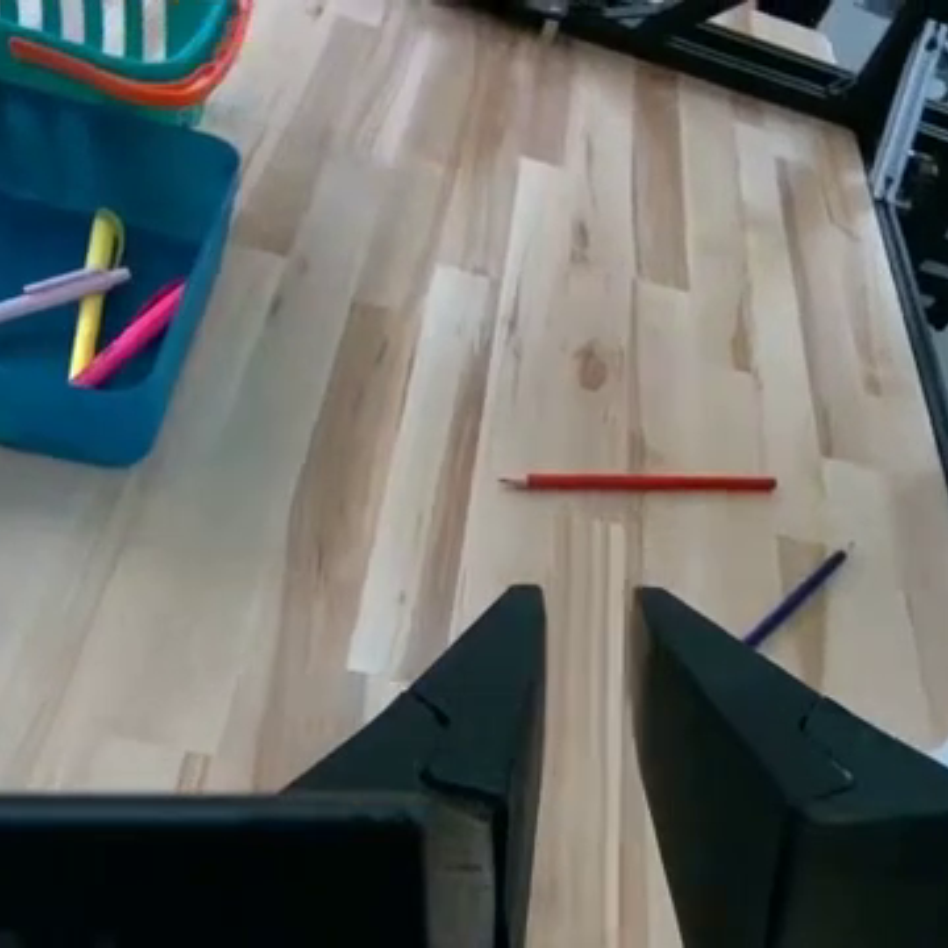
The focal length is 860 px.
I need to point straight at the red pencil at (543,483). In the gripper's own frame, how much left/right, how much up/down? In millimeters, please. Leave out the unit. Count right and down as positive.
[1, 107]

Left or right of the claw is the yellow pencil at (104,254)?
left

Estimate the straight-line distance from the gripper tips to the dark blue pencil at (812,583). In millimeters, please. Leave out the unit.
410

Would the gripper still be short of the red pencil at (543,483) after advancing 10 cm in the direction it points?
yes

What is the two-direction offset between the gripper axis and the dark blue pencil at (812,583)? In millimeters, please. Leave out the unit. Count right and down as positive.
[155, 166]

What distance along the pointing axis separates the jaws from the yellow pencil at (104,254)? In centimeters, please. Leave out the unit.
37.5

